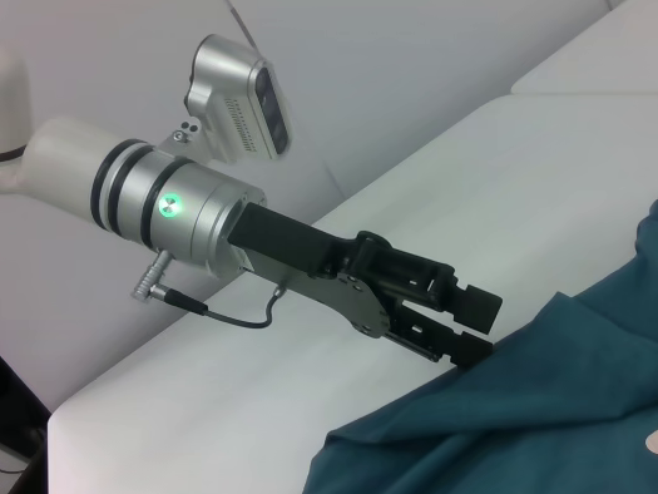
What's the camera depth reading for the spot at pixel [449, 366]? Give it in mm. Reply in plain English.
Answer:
Depth: 469 millimeters.
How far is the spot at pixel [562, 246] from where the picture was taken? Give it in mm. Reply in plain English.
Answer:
That's 516 millimeters.
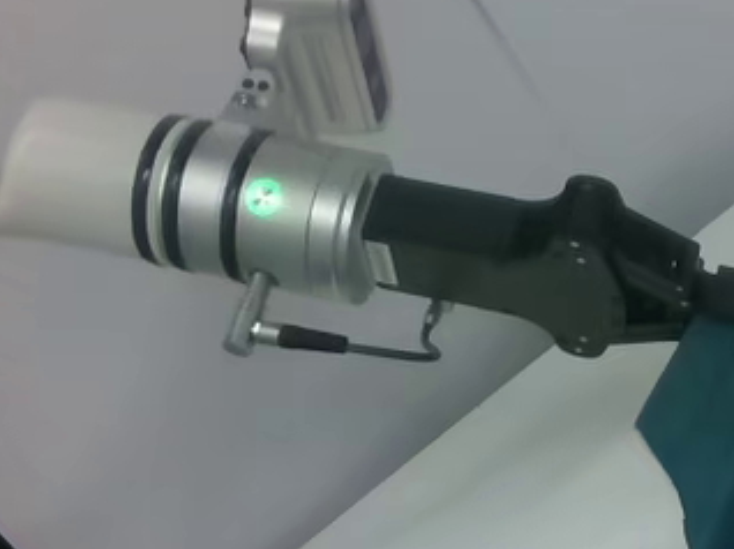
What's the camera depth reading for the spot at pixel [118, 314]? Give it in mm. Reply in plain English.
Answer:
Depth: 785 millimeters.
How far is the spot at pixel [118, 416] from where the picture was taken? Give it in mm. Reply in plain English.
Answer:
That's 789 millimeters.
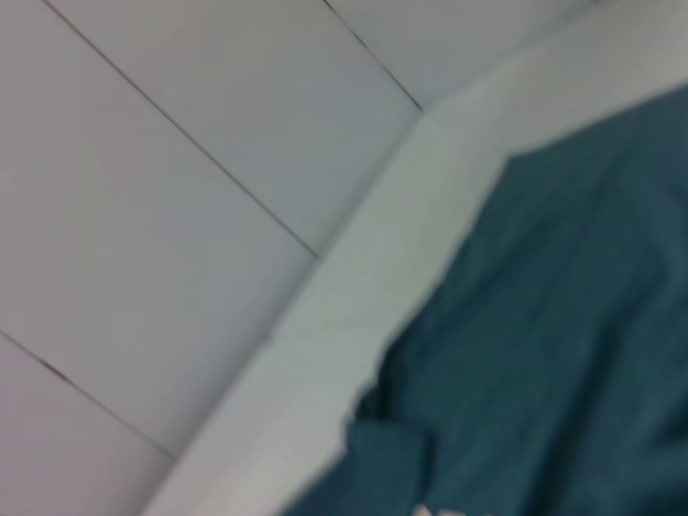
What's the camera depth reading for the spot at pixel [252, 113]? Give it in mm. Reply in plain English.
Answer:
Depth: 1108 millimeters.
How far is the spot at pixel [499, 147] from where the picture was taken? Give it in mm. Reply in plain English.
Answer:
That's 876 millimeters.
